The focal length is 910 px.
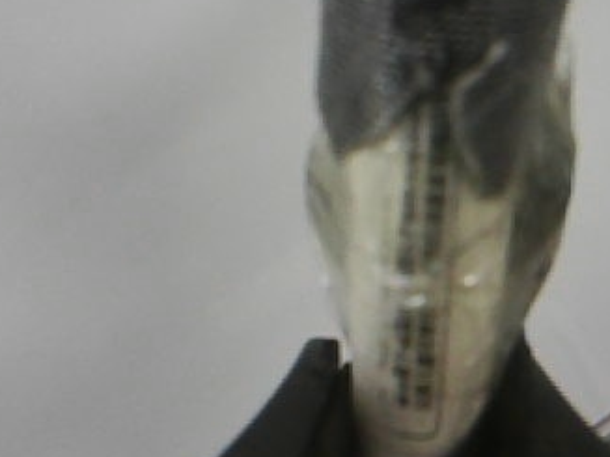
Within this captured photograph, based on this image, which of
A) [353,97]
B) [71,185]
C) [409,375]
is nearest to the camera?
[353,97]

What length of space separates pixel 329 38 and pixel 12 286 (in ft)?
0.543

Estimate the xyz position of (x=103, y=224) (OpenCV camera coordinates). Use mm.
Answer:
(-46, -1, 219)

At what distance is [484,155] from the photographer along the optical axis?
0.076 metres

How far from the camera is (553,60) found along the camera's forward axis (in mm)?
76

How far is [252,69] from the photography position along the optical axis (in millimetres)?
205

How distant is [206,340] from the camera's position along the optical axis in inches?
10.14

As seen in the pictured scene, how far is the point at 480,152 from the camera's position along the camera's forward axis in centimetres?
7.5

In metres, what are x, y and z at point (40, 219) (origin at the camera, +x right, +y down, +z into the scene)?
(-0.058, -0.002, 0.212)

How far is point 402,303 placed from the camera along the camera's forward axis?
0.088 meters

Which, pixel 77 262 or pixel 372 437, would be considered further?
pixel 77 262

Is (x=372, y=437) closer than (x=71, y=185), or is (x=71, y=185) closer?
(x=372, y=437)

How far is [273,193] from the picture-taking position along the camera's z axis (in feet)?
0.758

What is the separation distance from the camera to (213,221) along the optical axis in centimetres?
23.0

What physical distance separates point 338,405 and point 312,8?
0.117m

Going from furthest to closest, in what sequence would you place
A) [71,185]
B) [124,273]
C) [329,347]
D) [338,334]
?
[338,334] > [124,273] > [71,185] > [329,347]

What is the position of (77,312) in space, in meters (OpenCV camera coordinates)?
(-0.055, 0.020, 0.234)

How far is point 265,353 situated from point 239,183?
6.6 centimetres

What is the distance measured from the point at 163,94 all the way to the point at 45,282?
0.056 metres

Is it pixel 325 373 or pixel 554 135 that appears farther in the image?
pixel 325 373

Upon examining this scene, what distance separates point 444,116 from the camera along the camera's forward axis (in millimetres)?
72

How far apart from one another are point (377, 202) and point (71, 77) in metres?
0.127
